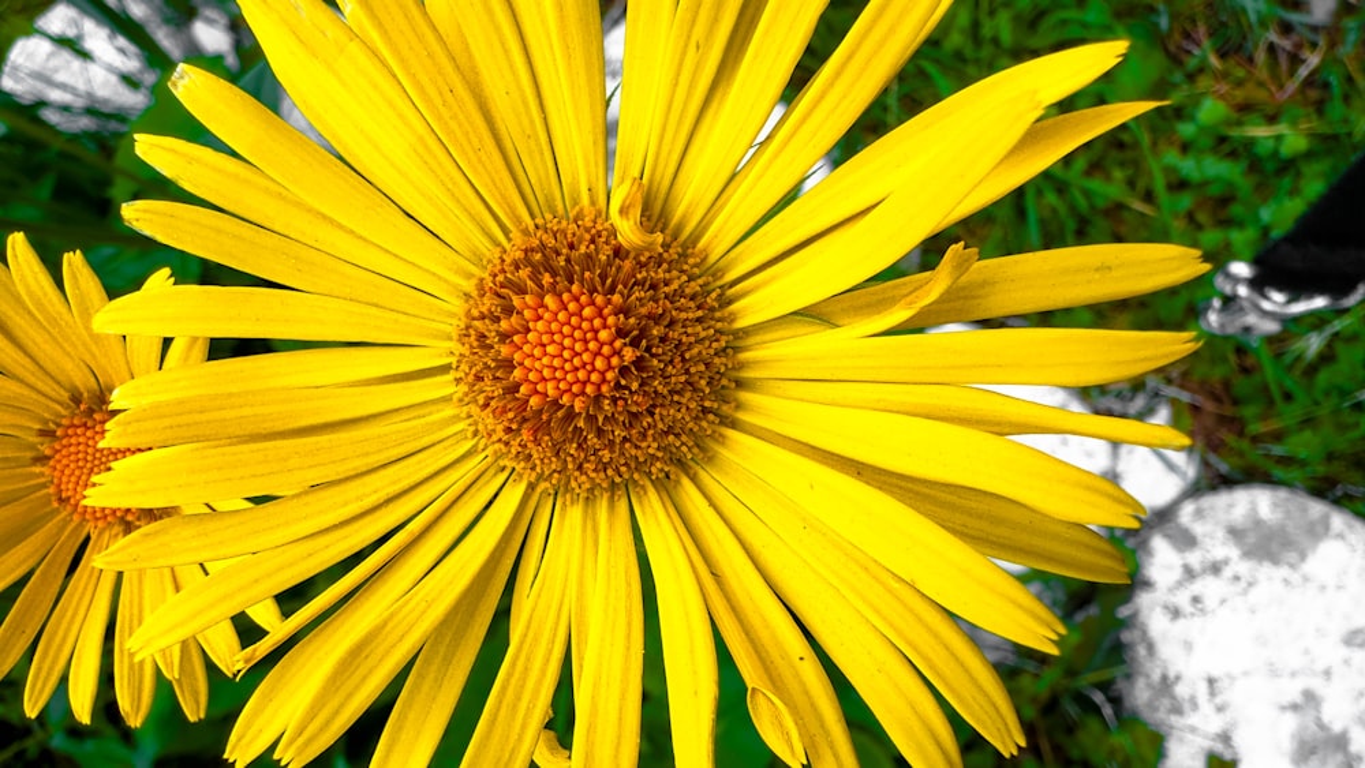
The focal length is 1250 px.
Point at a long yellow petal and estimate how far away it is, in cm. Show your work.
Pixel: (972, 356)
Edges: (739, 360), (1197, 344)
Size in the image = √((1197 - 739)² + (360 - 344)²) = 458 px
True size ≈ 2.5 cm
Distance from the camera = focal length · true size / size in the image = 1250 · 2.5 / 458 = 6.8 cm
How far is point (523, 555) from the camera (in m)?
0.08
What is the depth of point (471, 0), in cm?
7.1
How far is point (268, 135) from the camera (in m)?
0.07
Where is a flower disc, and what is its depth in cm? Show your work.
Pixel: (591, 353)
Edges: (477, 288), (714, 424)
Size in the image = √((714 - 477)² + (424 - 288)²) = 273 px
True size ≈ 1.8 cm
Distance from the camera = focal length · true size / size in the image = 1250 · 1.8 / 273 = 8.2 cm
